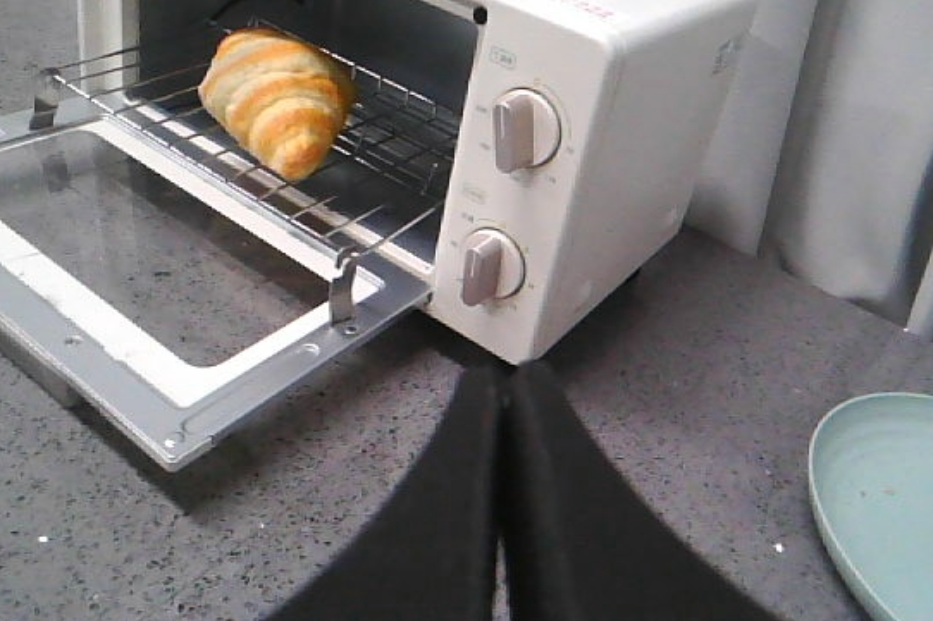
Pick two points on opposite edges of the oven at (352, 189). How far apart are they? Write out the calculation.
Physical span ≈ 40.0 cm
Endpoints: (37, 83), (623, 280)
Apparent span = √((623 − 37)² + (280 − 83)²) = 618 px
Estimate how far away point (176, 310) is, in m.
0.456
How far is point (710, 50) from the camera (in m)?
0.467
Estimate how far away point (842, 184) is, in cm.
63.0
